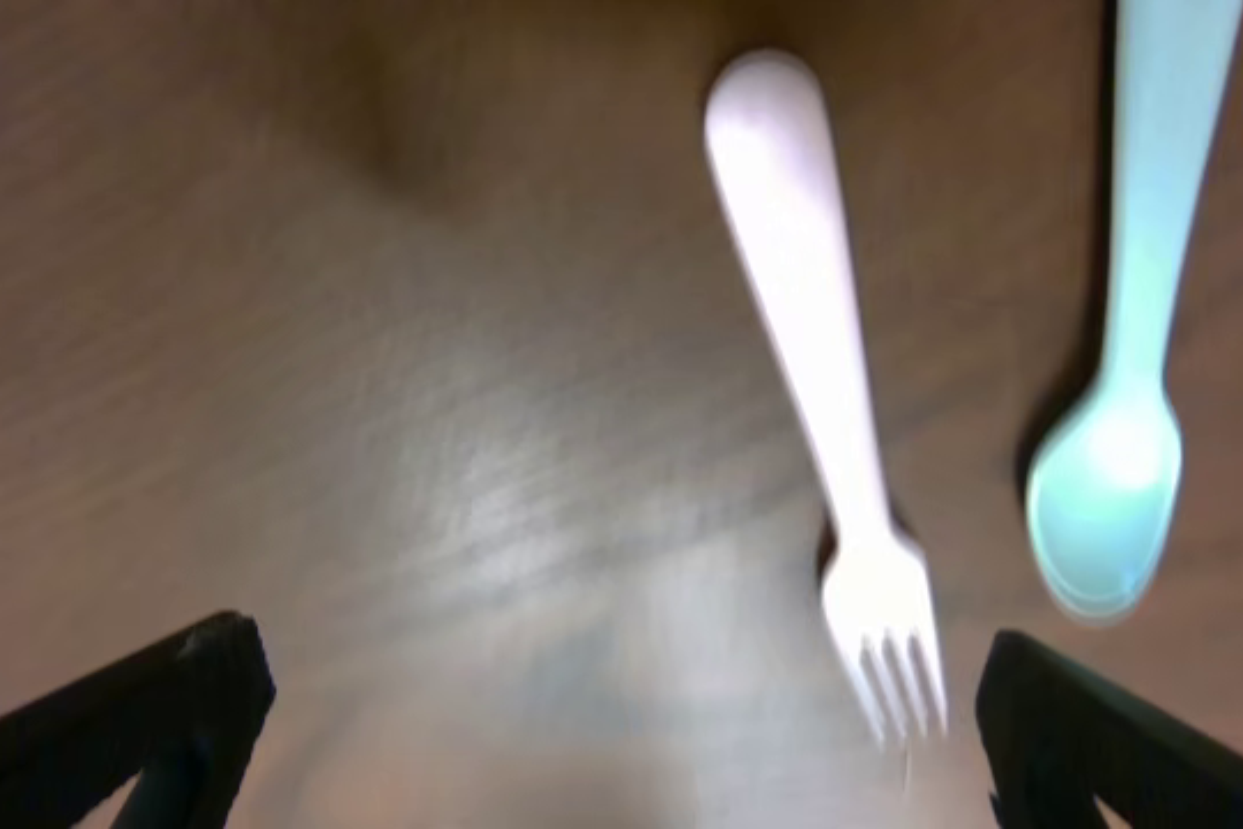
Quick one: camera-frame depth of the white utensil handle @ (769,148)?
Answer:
Approx. 141 millimeters.
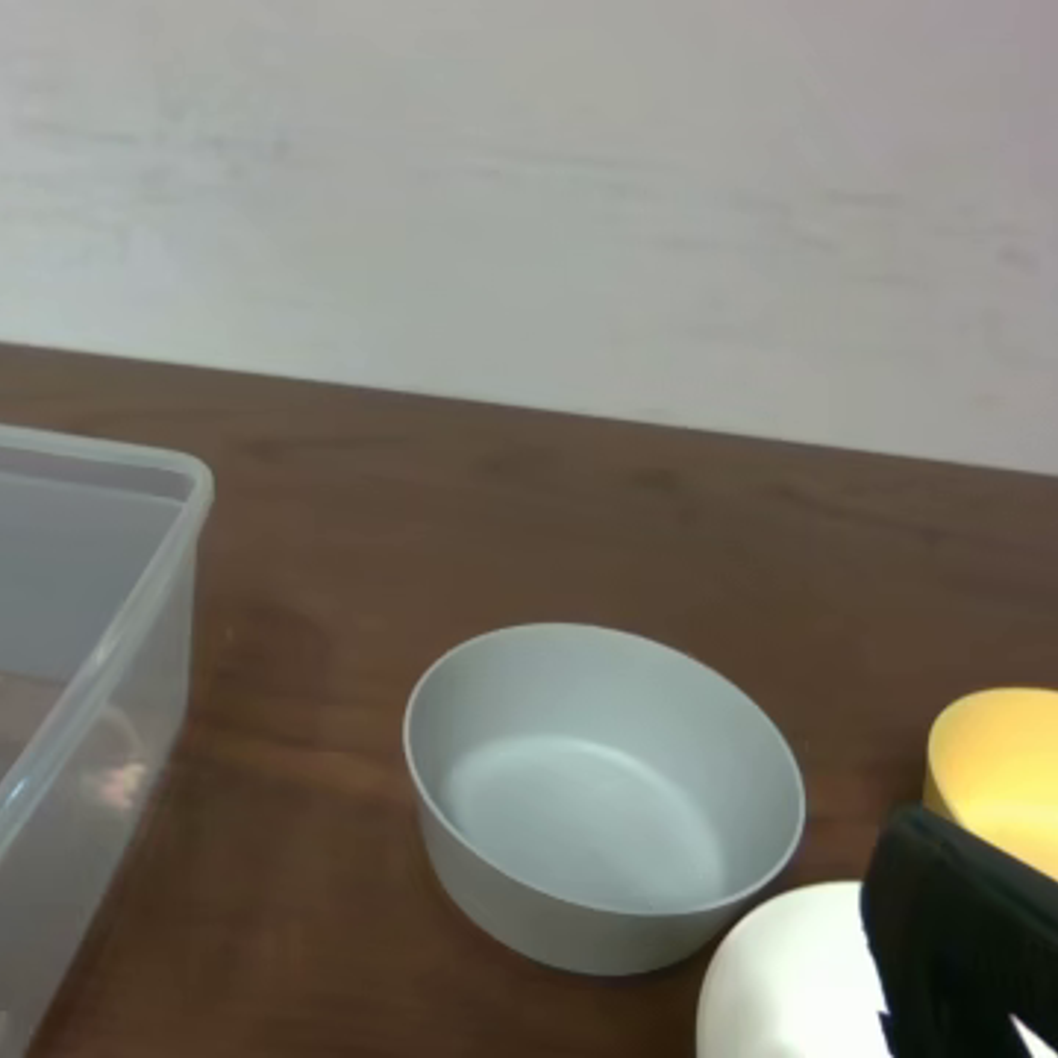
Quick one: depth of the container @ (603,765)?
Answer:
Approx. 344 millimeters.
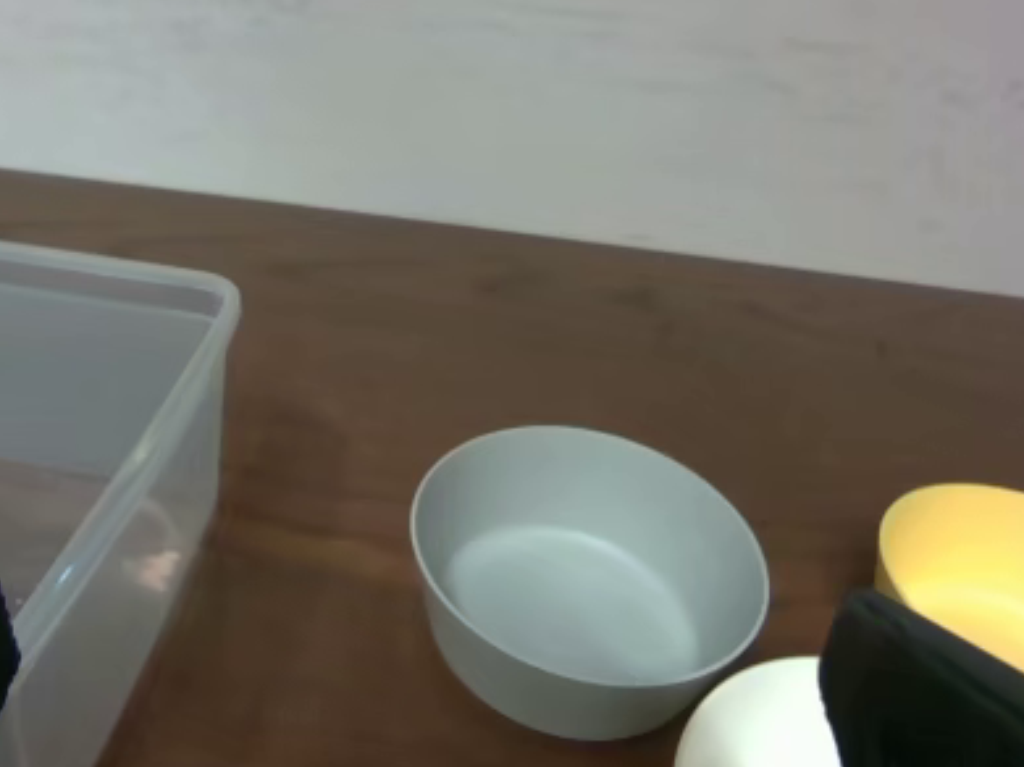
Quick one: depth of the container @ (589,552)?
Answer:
Approx. 344 millimeters.
